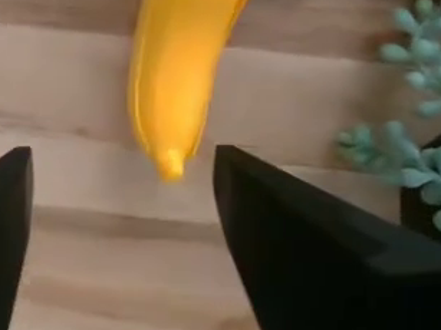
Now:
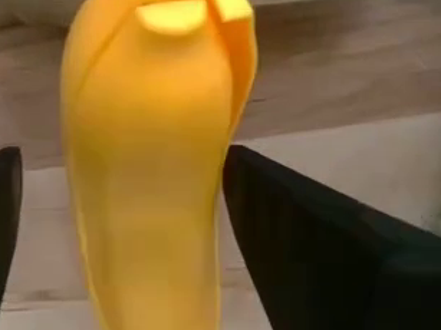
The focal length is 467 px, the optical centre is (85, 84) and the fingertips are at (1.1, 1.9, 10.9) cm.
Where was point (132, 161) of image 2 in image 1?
[188, 2]
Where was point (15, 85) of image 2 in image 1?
out of view
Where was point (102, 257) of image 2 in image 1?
[151, 67]
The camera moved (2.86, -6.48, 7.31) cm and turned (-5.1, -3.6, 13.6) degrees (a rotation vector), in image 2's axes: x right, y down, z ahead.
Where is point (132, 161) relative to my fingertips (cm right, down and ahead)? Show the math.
Same point in image 1: (188, 2)
Lens distortion: small
Without the rotation = (188, 2) rotated by (5.1, 3.6, -13.6) degrees = (193, -69)
Parallax in y = -69 - 161 = -230 px
Pixels from centre = -69 - 84 = -153 px
Depth = (focal length · move down - pixels from centre · move ahead) / parallax = (467 · (-6.48) - (-153) · 7.31) / (-230) = (-3026.16 - (-1118.43)) / (-230) = -1907.73 / (-230) = 8.3 cm
Right of the camera = (x - centre x) · depth / focal length = (132 - 85) · 8.3 / 467 = 0.8 cm
Down from the camera = (y - centre y) · depth / focal length = (161 - 84) · 8.3 / 467 = 1.4 cm
From the fingertips = (right, down, depth) - fingertips = (0.8, 1.4, 8.3) - (1.1, 1.9, 10.9) = (-0.3, -0.5, -2.6) cm
If I closed now, would that point be between the fingertips? maybe
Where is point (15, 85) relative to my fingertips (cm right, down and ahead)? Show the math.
Same point in image 1: out of view, so can't triangulate
Depth ≈ 11.3 cm
Right of the camera = (x - centre x) · depth / focal length = (15 - 85) · 11.3 / 467 = -1.7 cm
Down from the camera = (y - centre y) · depth / focal length = (85 - 84) · 11.3 / 467 = 0.0 cm
From the fingertips = (right, down, depth) - fingertips = (-1.7, 0.0, 11.3) - (1.1, 1.9, 10.9) = (-2.8, -1.9, 0.4) cm
If I closed now, would that point be between the fingertips? maybe
